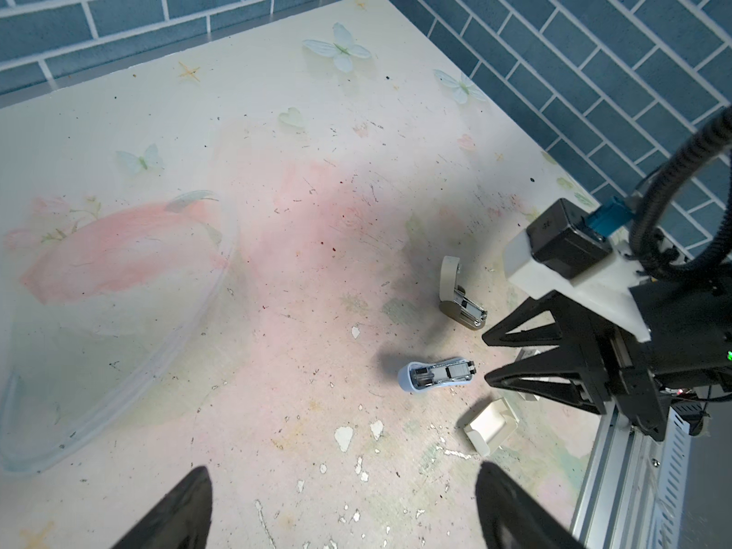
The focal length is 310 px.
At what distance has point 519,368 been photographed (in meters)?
0.245

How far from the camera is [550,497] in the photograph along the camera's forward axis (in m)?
0.340

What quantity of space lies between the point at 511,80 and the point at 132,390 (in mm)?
785

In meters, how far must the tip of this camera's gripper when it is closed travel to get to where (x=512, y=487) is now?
0.048

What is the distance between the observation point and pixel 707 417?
0.481 metres

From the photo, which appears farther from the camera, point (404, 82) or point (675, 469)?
point (404, 82)

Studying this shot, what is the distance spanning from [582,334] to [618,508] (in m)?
0.304

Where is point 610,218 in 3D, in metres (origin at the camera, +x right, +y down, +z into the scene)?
(0.123, -0.026, 0.170)

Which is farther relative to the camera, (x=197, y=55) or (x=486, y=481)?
(x=197, y=55)

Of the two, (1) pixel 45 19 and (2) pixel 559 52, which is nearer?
(1) pixel 45 19

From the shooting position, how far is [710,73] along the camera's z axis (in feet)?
1.706

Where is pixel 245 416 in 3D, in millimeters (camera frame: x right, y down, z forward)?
(-109, 120, 261)

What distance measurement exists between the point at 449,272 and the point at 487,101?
1.456ft

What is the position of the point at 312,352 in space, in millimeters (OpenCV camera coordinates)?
(-56, 76, 307)

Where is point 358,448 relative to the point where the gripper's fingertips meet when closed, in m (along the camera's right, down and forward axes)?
(0.000, 0.099, 0.196)

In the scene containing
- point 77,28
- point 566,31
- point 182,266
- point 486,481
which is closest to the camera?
point 486,481

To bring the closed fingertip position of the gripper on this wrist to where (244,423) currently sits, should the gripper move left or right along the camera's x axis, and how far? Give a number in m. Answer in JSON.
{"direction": "left", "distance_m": 0.101}

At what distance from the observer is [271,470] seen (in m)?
0.252

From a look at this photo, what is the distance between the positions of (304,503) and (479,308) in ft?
0.909

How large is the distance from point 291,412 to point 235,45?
1.554 feet

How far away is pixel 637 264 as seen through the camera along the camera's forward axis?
7.31 inches

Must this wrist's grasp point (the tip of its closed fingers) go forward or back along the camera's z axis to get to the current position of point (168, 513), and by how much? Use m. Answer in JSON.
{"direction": "back", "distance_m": 0.024}

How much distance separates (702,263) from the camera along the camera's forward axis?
0.636 ft

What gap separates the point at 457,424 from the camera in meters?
0.334

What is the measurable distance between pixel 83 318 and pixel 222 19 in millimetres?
450

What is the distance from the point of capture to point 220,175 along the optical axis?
354mm

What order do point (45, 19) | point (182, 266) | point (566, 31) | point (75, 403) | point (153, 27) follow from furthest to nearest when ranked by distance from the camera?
point (566, 31)
point (153, 27)
point (45, 19)
point (182, 266)
point (75, 403)
